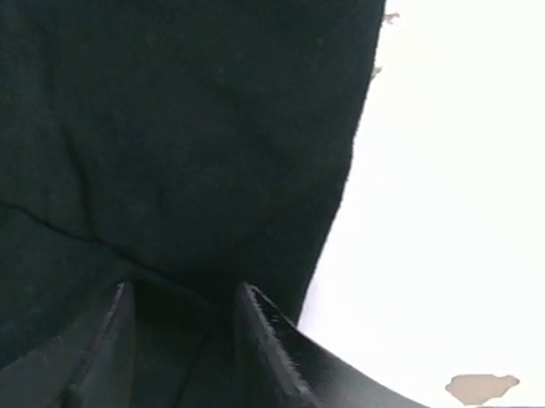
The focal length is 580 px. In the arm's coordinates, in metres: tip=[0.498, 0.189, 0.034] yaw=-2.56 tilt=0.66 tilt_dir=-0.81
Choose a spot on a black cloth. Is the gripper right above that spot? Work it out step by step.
Black cloth: pixel (8, 91)
Spot straight below the gripper: (185, 291)
Offset right in the image ~ -0.043 m
Offset up in the image ~ 0.052 m
Image right, in the arm's axes = (cos(yaw), sin(yaw)) = (cos(-2.56), sin(-2.56)) = (-0.836, -0.549)
Image up, in the arm's axes = (-sin(yaw), cos(yaw)) = (0.549, -0.836)
Move = offset right * image right + offset up * image up = -0.043 * (-0.836, -0.549) + 0.052 * (0.549, -0.836) = (0.064, -0.020) m
Goal = tip + move = (0.498, 0.189) + (0.064, -0.020) = (0.562, 0.169) m
Distance to move = sqrt(0.064**2 + (-0.020)**2) = 0.067 m
Lined up (within 0.02 m)? 0.067 >= 0.02, so no
